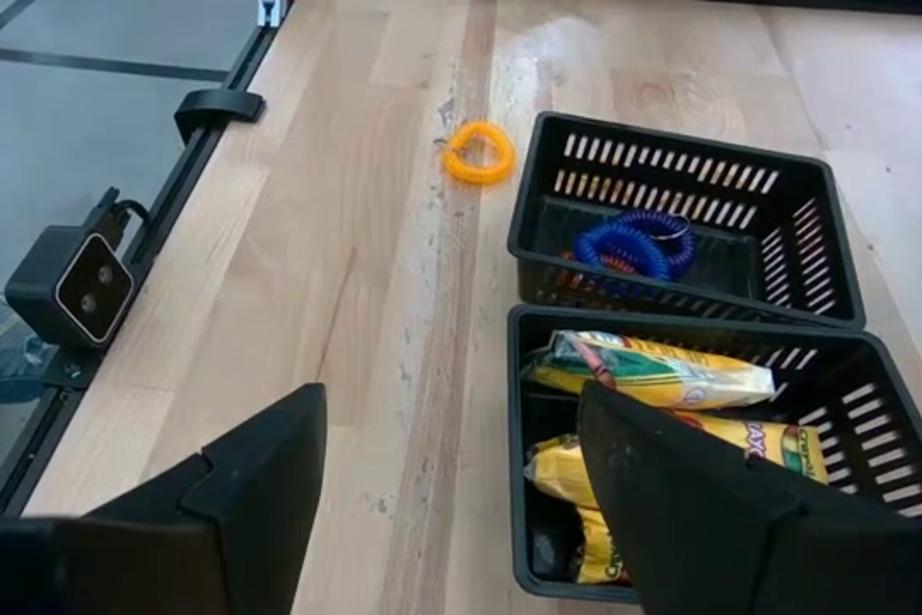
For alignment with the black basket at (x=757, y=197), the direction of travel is right.
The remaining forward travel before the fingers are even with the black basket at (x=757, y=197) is 0.220 meters.
